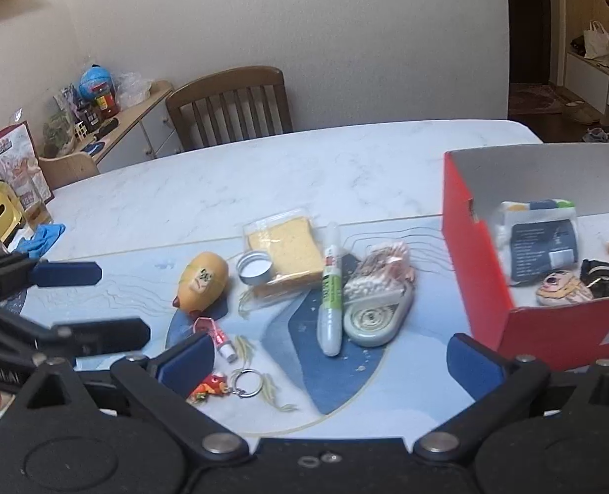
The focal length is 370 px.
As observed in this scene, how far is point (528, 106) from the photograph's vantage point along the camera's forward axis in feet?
7.21

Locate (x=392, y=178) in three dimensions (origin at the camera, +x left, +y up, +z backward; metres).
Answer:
(-0.127, 0.100, -0.518)

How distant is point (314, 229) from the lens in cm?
46.7

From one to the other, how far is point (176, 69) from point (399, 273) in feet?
4.14

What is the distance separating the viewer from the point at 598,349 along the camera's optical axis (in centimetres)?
22.4

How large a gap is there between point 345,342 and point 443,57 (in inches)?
47.28

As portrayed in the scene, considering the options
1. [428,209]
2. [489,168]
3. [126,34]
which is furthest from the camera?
[126,34]

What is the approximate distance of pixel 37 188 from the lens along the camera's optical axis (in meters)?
0.75

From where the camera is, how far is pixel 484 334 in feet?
0.85

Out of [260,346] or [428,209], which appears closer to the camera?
[260,346]

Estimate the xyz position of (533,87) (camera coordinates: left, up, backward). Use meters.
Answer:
(-1.853, 1.330, -2.401)

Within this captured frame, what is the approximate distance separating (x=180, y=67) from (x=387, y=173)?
3.492ft

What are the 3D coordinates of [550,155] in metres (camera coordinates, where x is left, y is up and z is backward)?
(-0.266, 0.102, -0.329)

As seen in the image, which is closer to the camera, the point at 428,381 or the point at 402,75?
the point at 428,381

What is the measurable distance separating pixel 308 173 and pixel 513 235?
34.1 centimetres

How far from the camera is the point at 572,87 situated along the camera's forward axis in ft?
7.10

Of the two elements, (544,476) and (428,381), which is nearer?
(544,476)

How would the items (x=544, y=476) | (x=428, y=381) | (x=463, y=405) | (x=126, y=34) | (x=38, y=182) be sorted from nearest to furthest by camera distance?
1. (x=544, y=476)
2. (x=463, y=405)
3. (x=428, y=381)
4. (x=38, y=182)
5. (x=126, y=34)

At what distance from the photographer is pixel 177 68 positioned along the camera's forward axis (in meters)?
1.21

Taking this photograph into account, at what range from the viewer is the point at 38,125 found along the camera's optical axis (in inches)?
34.90

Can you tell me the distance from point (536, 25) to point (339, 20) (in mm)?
2255

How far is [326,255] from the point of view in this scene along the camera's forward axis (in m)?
0.37
